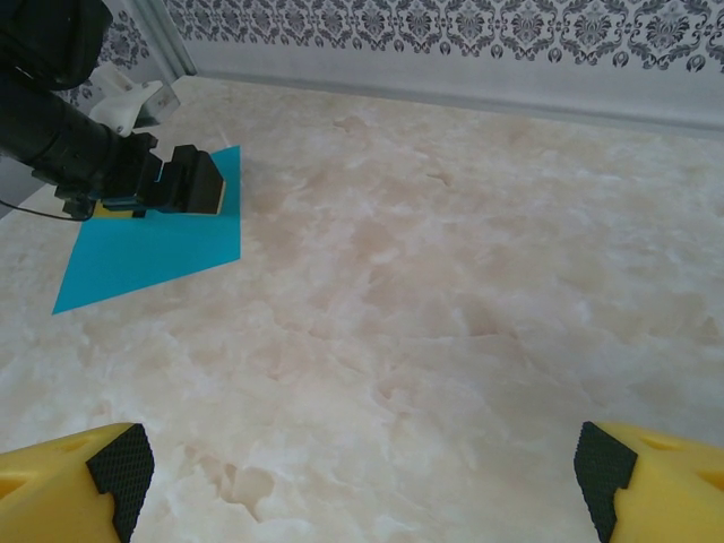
Query: how far left or right do the fingers have to go to be in line with the sheet @ [153, 251]
Options: 21.5 cm right | 21.5 cm left
Result: 21.5 cm left
Query: Looking down the gripper's axis, how far ahead of the tips is the sheet @ [153, 251]?
Options: 35.6 cm | 18.9 cm | 10.1 cm
Result: 35.6 cm
